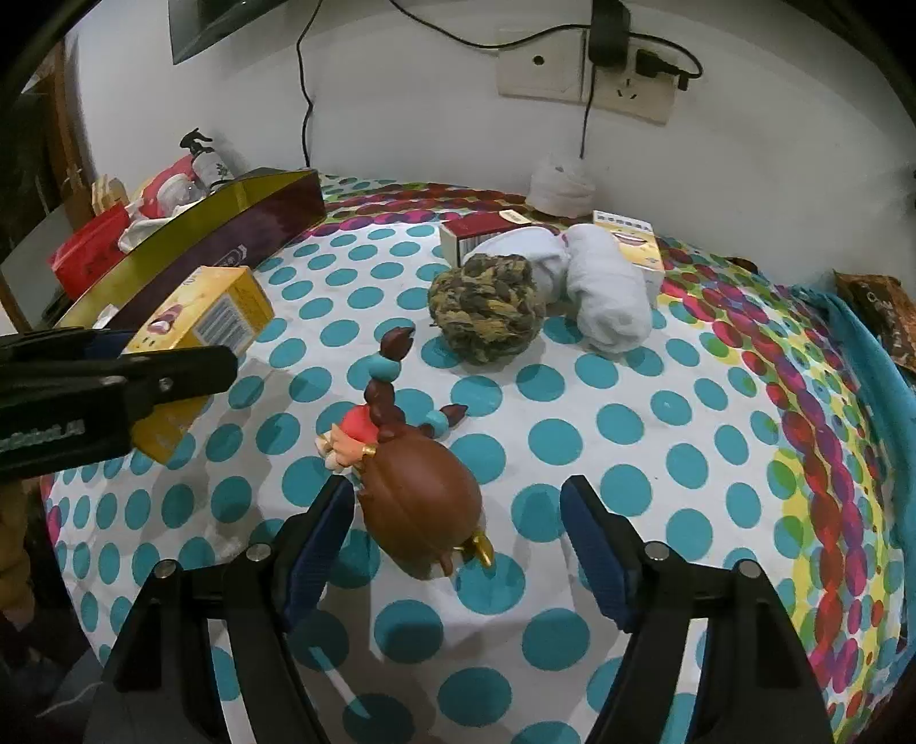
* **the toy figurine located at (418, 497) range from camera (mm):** 94
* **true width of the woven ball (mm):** 48
